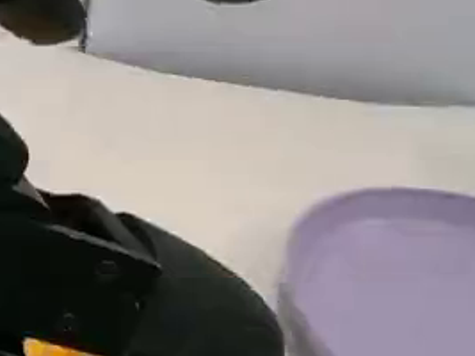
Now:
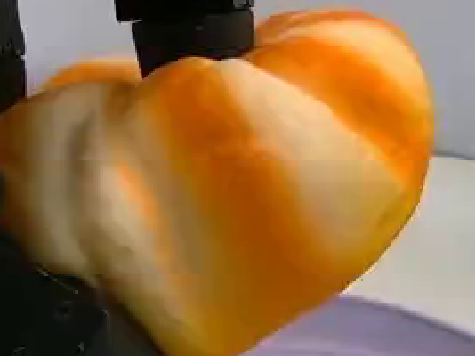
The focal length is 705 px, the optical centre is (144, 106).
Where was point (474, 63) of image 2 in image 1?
out of view
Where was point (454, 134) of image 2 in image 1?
out of view
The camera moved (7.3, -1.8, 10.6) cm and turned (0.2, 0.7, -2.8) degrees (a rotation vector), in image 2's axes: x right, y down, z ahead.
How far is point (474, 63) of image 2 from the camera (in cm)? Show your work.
In image 1: out of view, so can't triangulate
Depth ≈ 43.9 cm
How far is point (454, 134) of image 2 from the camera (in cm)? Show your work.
In image 1: out of view, so can't triangulate
Depth ≈ 46.2 cm
